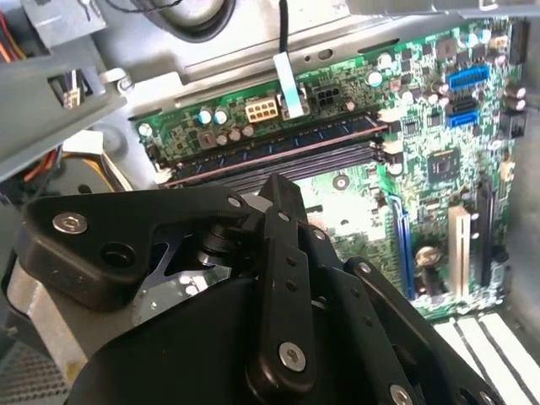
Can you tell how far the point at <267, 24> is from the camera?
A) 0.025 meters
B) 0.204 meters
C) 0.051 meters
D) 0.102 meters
B) 0.204 meters
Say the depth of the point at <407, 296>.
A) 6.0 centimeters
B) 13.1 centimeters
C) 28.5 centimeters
C) 28.5 centimeters
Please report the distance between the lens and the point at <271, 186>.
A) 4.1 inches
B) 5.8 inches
B) 5.8 inches
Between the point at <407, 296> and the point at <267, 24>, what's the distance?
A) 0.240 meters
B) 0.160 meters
A) 0.240 meters
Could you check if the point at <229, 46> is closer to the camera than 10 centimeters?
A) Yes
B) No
B) No
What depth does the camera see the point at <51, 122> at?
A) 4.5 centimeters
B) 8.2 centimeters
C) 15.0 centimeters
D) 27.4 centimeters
C) 15.0 centimeters
